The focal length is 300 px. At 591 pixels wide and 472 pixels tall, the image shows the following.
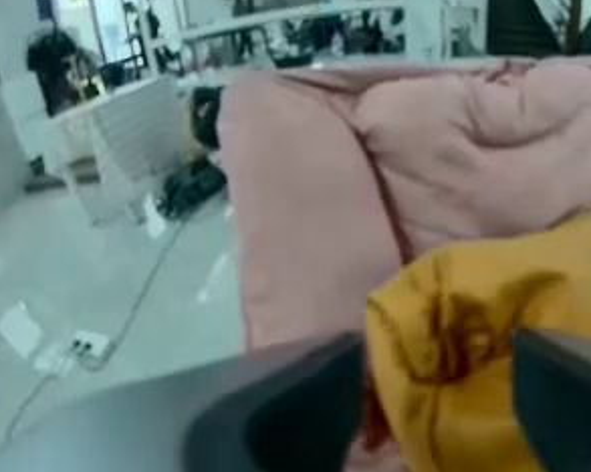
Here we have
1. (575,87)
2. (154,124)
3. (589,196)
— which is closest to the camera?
(575,87)

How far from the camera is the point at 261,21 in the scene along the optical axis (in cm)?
172.7

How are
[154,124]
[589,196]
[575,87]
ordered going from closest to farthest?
[575,87] → [589,196] → [154,124]

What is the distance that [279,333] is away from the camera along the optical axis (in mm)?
222

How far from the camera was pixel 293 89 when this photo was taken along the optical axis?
278mm

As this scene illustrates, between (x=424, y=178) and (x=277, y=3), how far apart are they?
2.088 meters

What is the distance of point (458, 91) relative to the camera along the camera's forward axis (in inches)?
9.91

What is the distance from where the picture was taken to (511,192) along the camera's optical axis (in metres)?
0.260

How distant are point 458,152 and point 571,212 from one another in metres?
0.181

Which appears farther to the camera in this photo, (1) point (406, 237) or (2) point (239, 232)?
(1) point (406, 237)

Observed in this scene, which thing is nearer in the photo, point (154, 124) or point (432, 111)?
point (432, 111)

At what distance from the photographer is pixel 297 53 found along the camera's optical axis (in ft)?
6.268

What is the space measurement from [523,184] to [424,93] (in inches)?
5.88

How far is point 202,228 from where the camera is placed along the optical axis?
1800 mm

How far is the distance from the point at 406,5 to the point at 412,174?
173.5 centimetres

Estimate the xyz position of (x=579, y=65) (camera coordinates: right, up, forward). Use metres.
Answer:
(0.351, 0.224, 0.233)

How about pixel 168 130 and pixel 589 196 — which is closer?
pixel 589 196

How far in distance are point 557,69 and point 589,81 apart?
0.052 m

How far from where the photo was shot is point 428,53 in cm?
173.5

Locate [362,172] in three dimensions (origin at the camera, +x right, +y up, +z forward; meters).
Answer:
(0.059, 0.058, 0.276)

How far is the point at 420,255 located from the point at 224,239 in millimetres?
1475

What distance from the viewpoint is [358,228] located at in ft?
0.867

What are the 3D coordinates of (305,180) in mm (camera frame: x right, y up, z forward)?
(7, 46, 259)
